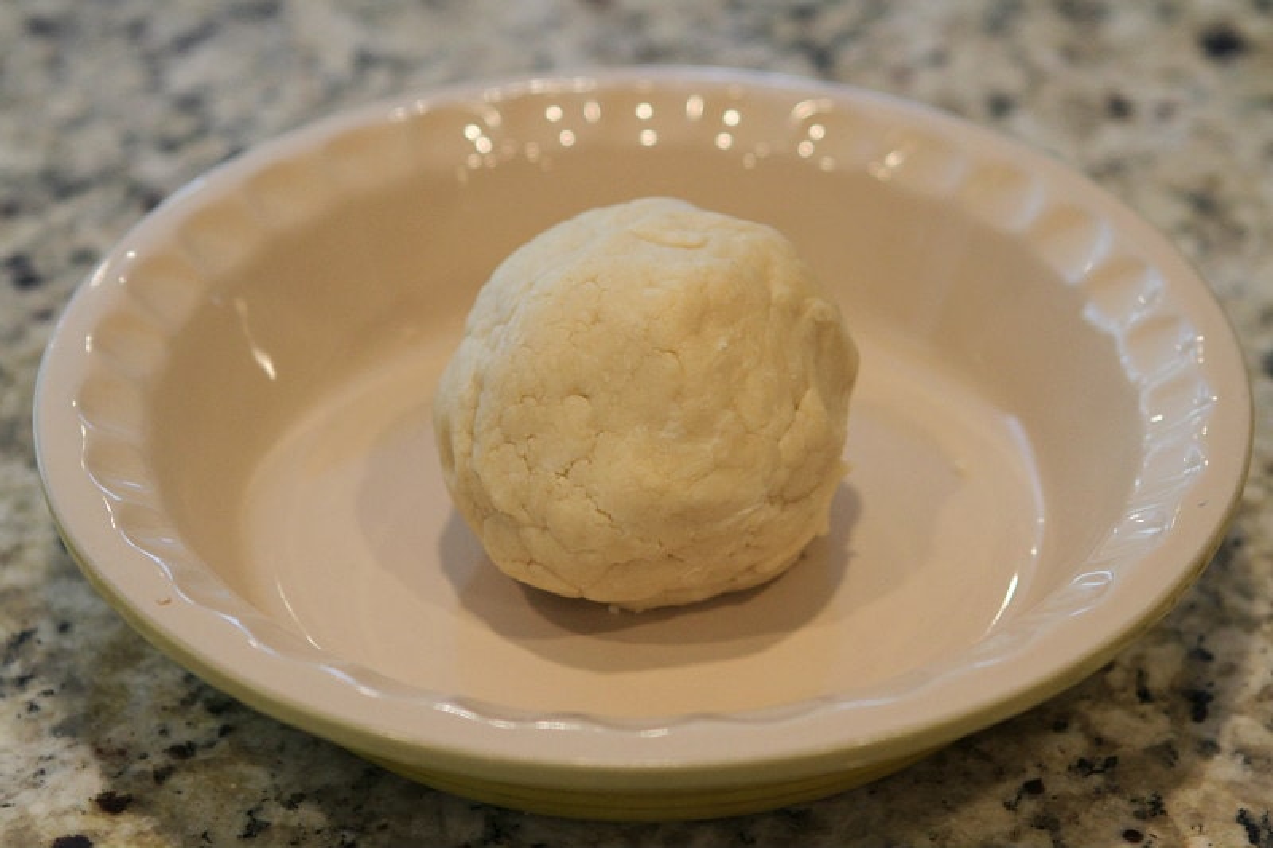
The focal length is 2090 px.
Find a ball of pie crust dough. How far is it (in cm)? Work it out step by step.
Location: (646, 408)
Opposite edges: (465, 519), (825, 296)
Span in pixels = √((825 - 465)² + (519 - 296)²) = 423 px
True span ≈ 8.7 cm
Distance from the camera = focal length · true span / span in pixels = 2090 · 8.7 / 423 = 43.0 cm
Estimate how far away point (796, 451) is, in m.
0.427
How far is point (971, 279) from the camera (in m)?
0.520
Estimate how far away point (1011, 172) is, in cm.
51.7
